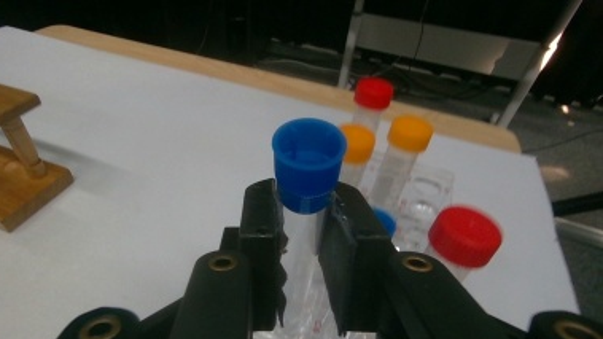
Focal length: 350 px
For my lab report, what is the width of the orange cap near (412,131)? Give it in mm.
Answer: 18 millimetres.
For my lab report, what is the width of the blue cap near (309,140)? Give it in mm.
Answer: 13 millimetres.
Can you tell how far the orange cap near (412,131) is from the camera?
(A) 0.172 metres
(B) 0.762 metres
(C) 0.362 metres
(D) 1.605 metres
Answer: (A) 0.172 metres
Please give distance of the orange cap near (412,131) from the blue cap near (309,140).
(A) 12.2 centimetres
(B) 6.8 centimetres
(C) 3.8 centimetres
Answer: (A) 12.2 centimetres
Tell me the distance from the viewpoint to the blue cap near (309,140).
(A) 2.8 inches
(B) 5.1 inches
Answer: (A) 2.8 inches
